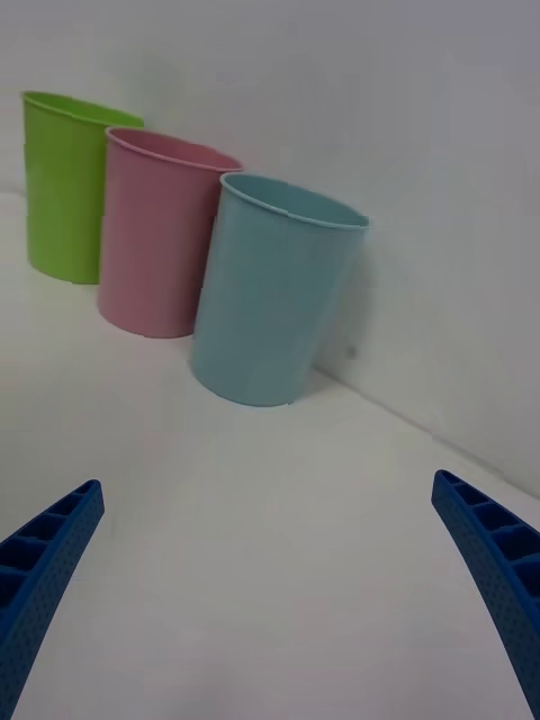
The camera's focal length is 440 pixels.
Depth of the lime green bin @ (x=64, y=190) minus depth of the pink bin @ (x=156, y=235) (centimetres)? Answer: 8.0 cm behind.
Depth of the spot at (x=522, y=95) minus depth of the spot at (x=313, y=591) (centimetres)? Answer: 8.0 cm behind.
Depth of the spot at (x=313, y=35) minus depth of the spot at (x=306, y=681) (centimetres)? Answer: 21.8 cm behind.
